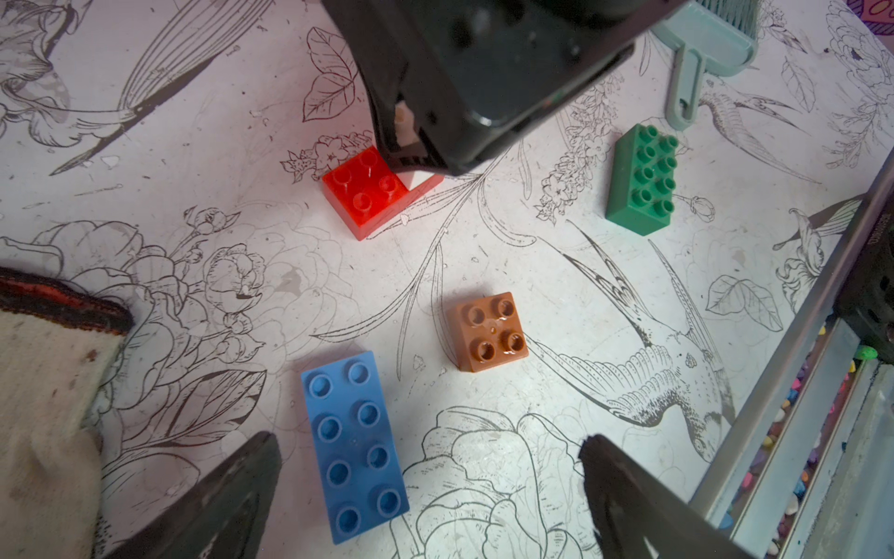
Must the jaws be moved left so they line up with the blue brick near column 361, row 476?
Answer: Yes.
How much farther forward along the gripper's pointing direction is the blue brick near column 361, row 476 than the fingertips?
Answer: 20 mm.
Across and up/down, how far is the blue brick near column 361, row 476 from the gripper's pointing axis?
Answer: Left by 30 mm and down by 43 mm.
